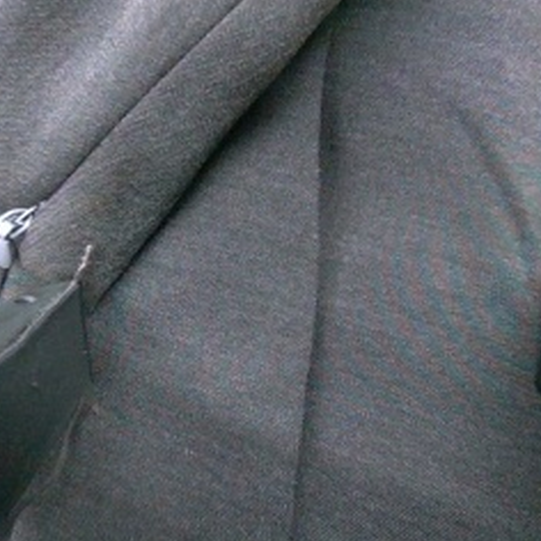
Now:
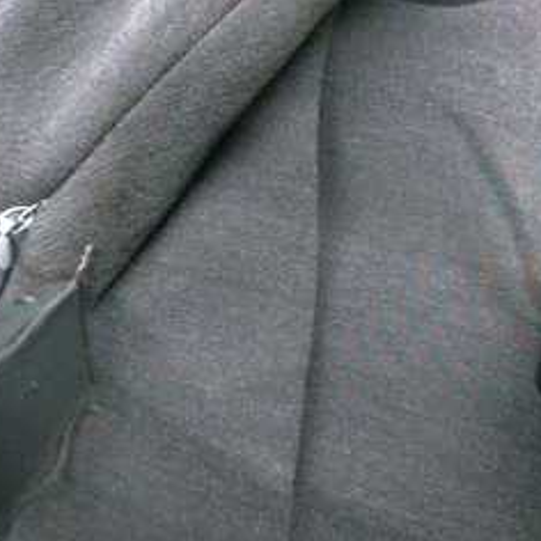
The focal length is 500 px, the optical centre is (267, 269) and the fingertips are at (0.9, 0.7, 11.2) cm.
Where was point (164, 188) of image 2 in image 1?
[72, 358]
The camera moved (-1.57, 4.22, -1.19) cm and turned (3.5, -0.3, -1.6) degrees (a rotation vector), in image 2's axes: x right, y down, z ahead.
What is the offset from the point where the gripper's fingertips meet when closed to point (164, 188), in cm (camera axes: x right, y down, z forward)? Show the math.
Same point in image 1: (72, 358)
Lens distortion: small
Without the rotation = (72, 358) rotated by (-3.5, 0.3, 1.6) degrees = (70, 384)
Parallax in y = 384 − 188 = 196 px
Pixels from centre = 384 − 269 = 115 px
Depth = (focal length × move down − pixels from centre × move ahead) / parallax = (500 × 4.22 − 115 × (-1.19)) / 196 = (2110 − (-136.85)) / 196 = 2246.85 / 196 = 11.5 cm
Right of the camera = (x − centre x) × depth / focal length = (164 − 267) × 11.5 / 500 = -2.4 cm
Down from the camera = (y − centre y) × depth / focal length = (188 − 269) × 11.5 / 500 = -1.9 cm
From the fingertips = (right, down, depth) − fingertips = (-2.4, -1.9, 11.5) − (0.9, 0.7, 11.2) = (-3.3, -2.6, 0.3) cm
Would closing now pinch that exact spot? no
